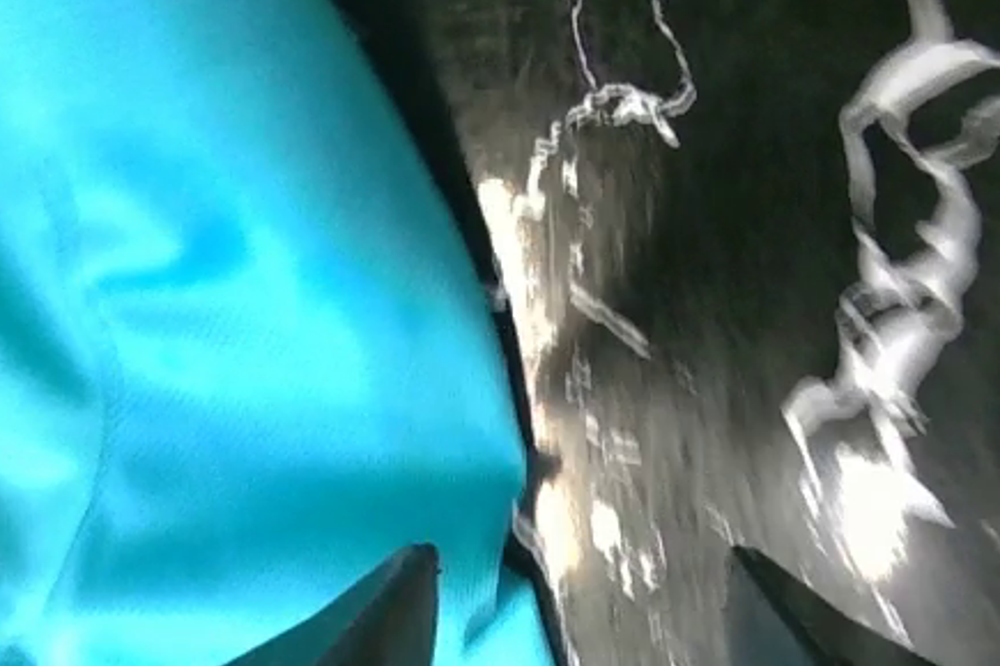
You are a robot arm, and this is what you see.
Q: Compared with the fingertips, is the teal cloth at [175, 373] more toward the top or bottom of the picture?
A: top
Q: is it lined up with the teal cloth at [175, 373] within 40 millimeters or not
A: no
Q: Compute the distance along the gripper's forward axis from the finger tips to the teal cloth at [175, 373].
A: 0.04 meters
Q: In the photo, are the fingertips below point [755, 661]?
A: no
